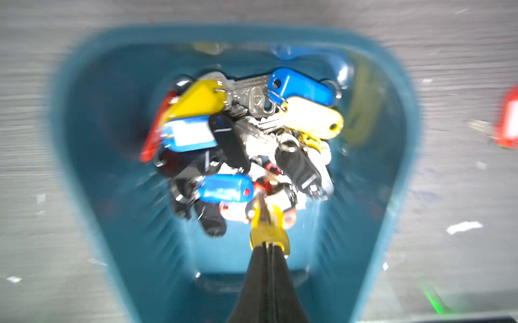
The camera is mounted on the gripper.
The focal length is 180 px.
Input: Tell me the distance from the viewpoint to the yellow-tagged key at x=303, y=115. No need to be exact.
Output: 12 centimetres.
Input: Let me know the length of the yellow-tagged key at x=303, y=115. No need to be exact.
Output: 5 centimetres.
